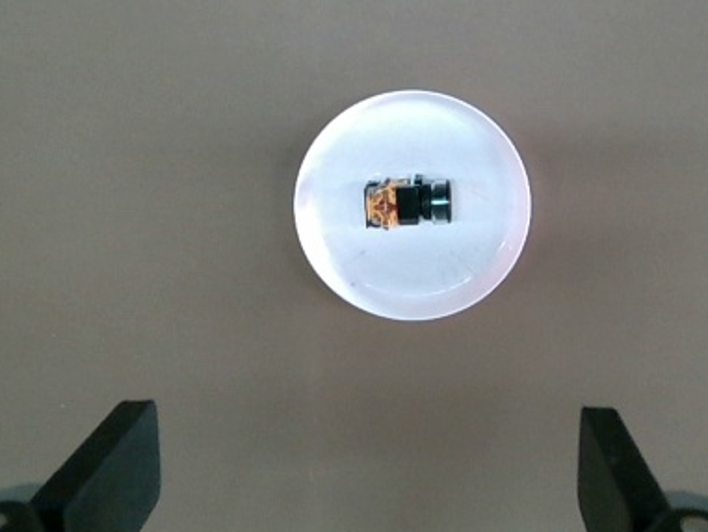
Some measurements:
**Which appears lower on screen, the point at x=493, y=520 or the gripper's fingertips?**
the point at x=493, y=520

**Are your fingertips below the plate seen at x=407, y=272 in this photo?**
yes

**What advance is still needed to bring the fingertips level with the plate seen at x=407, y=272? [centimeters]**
41.9 centimeters

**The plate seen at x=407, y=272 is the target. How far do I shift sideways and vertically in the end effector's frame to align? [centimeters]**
right 0.2 centimeters, then down 7.9 centimeters

